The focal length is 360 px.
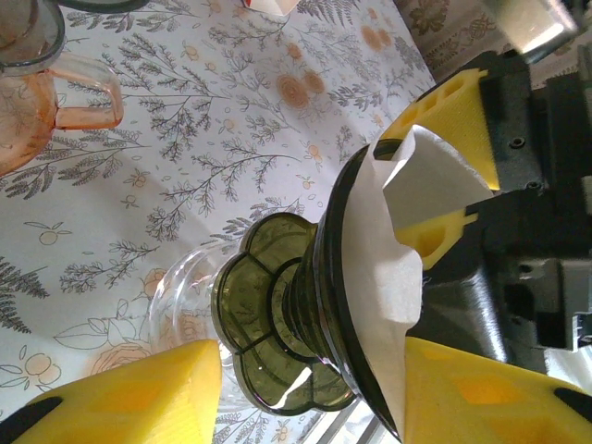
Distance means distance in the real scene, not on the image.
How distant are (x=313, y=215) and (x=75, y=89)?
20.5cm

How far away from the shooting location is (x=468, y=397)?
7.1 centimetres

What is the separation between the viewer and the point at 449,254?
0.302 feet

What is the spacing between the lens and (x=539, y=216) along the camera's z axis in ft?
0.269

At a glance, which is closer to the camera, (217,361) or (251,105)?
(217,361)

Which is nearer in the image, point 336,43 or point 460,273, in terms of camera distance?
point 460,273

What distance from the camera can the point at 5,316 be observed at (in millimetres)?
180

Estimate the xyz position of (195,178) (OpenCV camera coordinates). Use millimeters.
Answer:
(-78, -33, 270)

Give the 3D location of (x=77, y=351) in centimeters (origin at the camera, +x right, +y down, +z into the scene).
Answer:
(-12.1, 7.0, 19.4)

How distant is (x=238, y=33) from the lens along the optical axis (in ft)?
1.128

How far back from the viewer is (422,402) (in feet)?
0.232

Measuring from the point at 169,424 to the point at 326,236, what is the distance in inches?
2.13

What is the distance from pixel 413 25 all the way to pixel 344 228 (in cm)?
68.7

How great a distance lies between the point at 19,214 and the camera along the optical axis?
0.196 m

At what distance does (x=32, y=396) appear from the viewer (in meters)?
0.178

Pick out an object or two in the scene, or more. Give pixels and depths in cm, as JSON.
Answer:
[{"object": "white coffee filter", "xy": [384, 250], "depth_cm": 8.7}, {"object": "handled cup", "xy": [37, 102], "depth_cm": 18.6}, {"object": "green dripper", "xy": [277, 314], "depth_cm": 16.1}]

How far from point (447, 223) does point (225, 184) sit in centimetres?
21.2

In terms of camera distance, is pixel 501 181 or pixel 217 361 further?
pixel 501 181
